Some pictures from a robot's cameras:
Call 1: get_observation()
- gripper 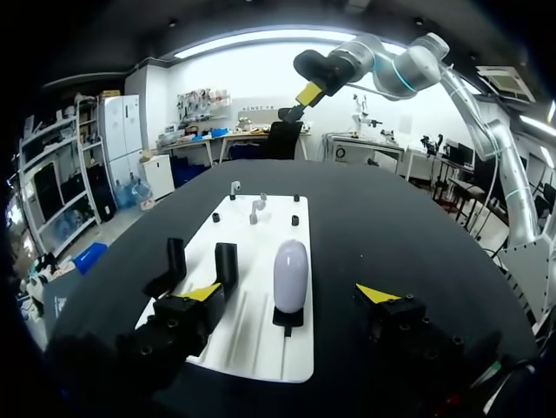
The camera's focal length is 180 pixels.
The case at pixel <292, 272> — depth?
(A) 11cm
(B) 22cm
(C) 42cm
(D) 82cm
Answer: (A) 11cm
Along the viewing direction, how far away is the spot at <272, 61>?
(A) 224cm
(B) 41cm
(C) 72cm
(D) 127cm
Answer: (A) 224cm
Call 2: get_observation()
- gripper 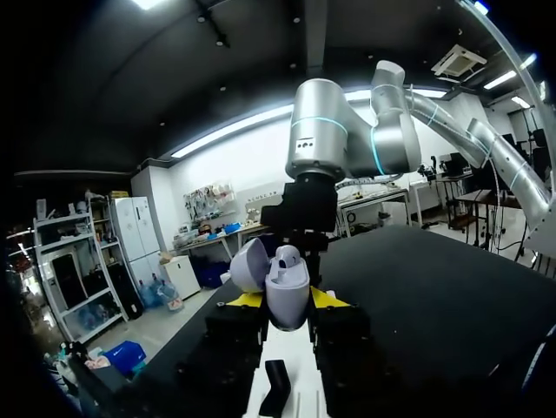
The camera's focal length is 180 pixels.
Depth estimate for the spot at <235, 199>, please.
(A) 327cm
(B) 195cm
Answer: (A) 327cm
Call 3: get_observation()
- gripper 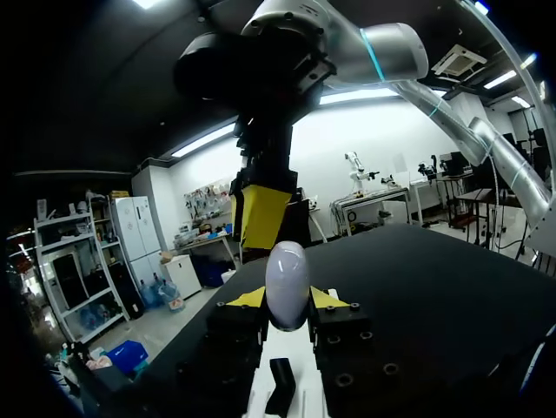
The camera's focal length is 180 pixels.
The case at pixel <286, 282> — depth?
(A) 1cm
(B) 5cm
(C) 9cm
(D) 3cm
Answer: (C) 9cm
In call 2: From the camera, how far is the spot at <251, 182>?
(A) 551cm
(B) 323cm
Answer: (B) 323cm
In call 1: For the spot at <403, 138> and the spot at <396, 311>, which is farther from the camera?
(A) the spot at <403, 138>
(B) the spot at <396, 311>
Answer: (A) the spot at <403, 138>
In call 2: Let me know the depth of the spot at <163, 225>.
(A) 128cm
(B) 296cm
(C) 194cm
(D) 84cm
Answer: (B) 296cm
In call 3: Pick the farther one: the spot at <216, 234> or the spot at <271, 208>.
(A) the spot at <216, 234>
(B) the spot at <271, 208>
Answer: (A) the spot at <216, 234>
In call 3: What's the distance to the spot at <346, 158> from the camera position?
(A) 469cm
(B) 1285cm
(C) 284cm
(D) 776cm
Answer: (C) 284cm
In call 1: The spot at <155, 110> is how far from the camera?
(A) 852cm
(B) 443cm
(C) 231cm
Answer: (C) 231cm
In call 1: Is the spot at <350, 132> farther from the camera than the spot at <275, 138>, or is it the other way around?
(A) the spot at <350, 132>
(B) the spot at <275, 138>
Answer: (A) the spot at <350, 132>
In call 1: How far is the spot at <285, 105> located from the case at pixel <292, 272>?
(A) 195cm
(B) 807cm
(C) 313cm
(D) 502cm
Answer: (C) 313cm
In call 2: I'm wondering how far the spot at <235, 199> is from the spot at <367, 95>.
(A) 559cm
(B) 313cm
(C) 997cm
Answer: (B) 313cm
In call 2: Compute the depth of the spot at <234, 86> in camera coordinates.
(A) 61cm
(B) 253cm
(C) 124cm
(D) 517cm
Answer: (B) 253cm
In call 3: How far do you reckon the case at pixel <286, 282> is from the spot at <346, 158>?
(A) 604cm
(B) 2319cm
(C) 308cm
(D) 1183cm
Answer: (C) 308cm
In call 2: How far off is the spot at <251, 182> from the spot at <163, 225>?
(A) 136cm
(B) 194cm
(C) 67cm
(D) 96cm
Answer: (B) 194cm
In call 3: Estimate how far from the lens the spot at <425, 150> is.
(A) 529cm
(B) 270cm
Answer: (B) 270cm
